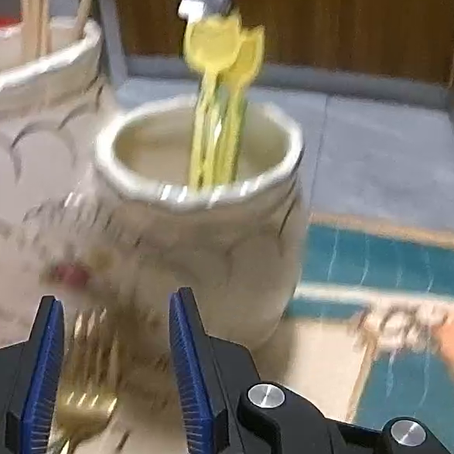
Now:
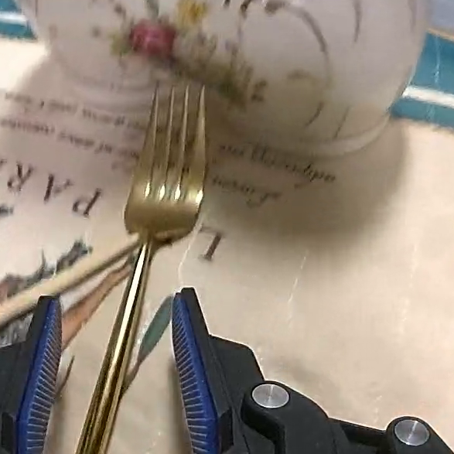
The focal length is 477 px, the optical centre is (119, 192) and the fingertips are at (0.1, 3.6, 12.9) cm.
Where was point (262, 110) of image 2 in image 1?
[160, 335]
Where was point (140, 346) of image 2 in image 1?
out of view
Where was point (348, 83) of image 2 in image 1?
[227, 315]
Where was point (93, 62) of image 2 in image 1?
[26, 286]
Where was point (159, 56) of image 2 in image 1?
[77, 287]
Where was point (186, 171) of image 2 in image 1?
[102, 380]
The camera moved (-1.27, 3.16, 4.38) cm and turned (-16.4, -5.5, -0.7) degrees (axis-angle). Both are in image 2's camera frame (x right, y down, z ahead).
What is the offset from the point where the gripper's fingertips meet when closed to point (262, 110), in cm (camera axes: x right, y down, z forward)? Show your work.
In image 1: (160, 335)
Lens distortion: too large to triangulate
Estimated depth ≈ 15.7 cm
Right of the camera ≈ 4.9 cm
Down from the camera ≈ -2.8 cm
From the fingertips = (right, down, depth) − fingertips = (4.9, -2.8, 15.7) − (0.1, 3.6, 12.9) = (4.8, -6.4, 2.8) cm
Between the fingers? no
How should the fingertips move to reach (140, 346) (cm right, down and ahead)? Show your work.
In image 1: out of view, so can't triangulate
Estimated depth ≈ 13.9 cm
Right of the camera ≈ 0.6 cm
Down from the camera ≈ 4.7 cm
From the fingertips = (right, down, depth) − fingertips = (0.6, 4.7, 13.9) − (0.1, 3.6, 12.9) = (0.5, 1.1, 1.0) cm
Between the fingers? maybe
